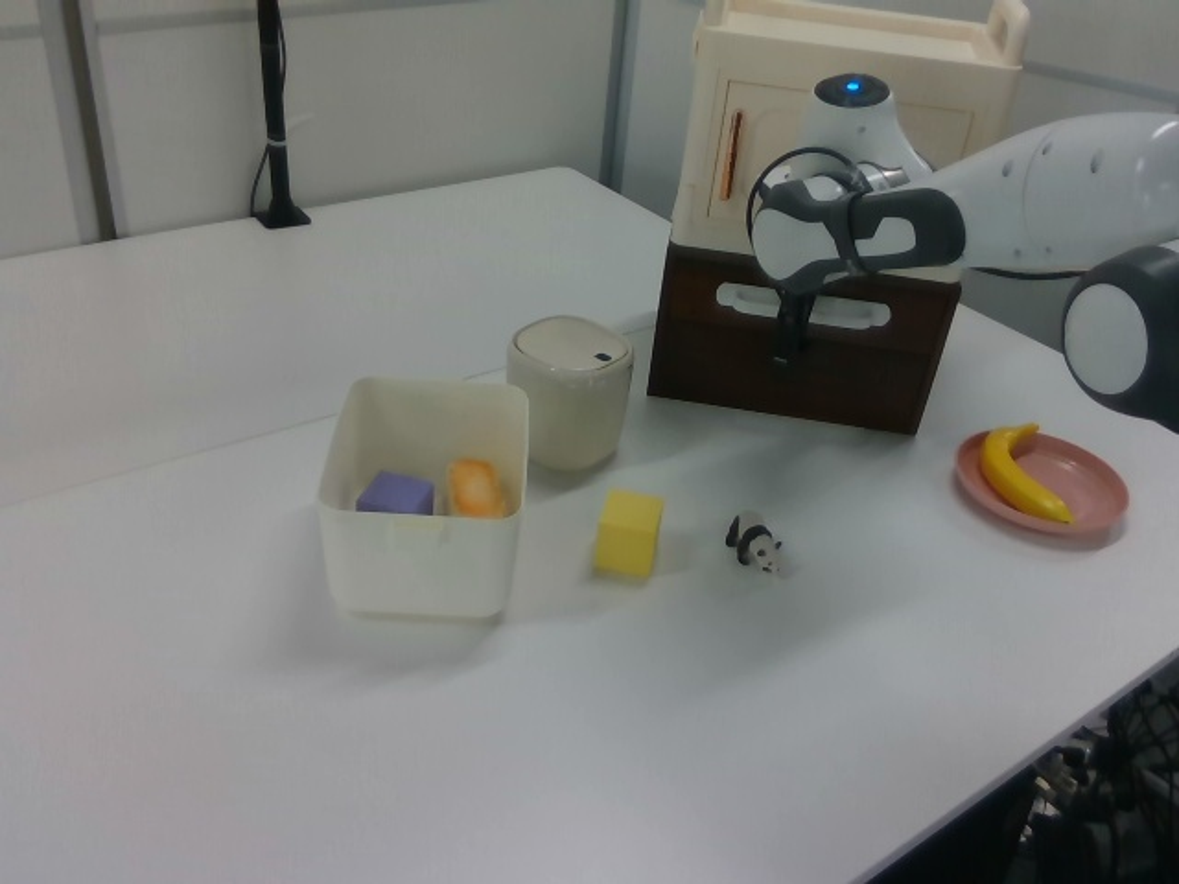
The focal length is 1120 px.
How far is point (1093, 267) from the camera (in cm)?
77.8
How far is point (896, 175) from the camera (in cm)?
100.5
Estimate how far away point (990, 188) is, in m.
0.81
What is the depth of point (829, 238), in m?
0.94
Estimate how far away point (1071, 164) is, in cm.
75.1
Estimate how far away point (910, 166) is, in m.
1.01
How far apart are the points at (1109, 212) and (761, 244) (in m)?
0.34
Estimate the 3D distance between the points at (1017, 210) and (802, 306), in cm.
42.6
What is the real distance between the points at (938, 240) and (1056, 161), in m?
0.10
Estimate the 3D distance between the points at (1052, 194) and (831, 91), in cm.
31.9
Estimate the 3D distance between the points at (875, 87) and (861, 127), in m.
0.05
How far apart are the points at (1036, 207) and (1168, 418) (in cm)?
19.1
